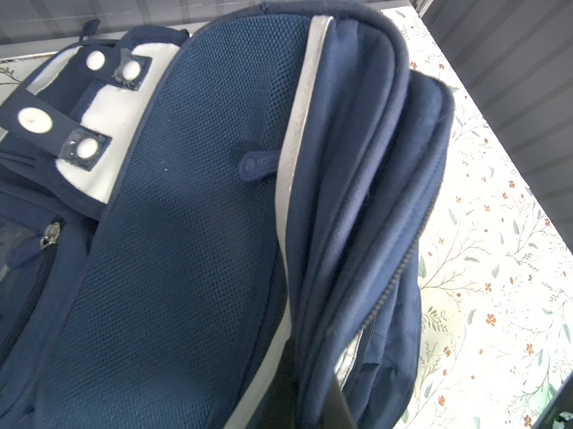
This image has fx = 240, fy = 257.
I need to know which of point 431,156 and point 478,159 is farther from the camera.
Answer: Point 478,159.
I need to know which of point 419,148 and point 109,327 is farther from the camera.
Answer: Point 109,327.
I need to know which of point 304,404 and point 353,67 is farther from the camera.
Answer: Point 353,67.
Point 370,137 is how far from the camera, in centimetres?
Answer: About 6.9 centimeters.
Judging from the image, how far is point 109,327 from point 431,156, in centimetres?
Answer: About 16.2 centimeters.
